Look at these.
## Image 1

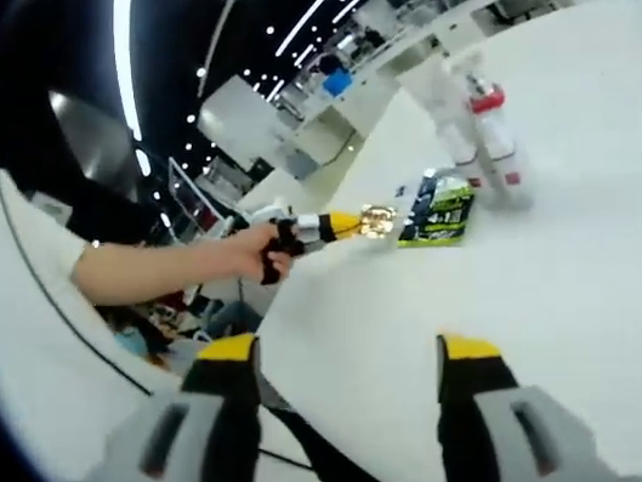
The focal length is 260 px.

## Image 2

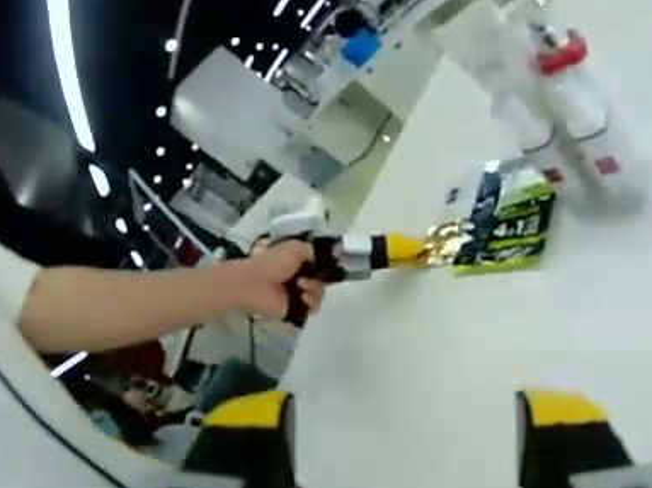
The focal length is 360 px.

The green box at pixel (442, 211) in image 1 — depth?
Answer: about 32.2 cm
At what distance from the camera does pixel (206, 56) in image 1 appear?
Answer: about 270.5 cm
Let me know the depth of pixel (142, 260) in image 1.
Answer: about 30.6 cm
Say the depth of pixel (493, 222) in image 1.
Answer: about 24.6 cm
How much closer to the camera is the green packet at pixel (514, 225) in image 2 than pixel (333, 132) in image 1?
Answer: 336.4 cm
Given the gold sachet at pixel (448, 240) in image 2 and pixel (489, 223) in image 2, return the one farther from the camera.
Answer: the gold sachet at pixel (448, 240) in image 2
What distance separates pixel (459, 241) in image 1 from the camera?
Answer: about 27.1 cm
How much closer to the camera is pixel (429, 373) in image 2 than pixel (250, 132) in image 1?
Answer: 383.6 cm
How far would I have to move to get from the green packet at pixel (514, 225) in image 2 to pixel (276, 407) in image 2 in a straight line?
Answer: about 28.7 cm
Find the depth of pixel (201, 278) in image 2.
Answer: about 37.7 cm
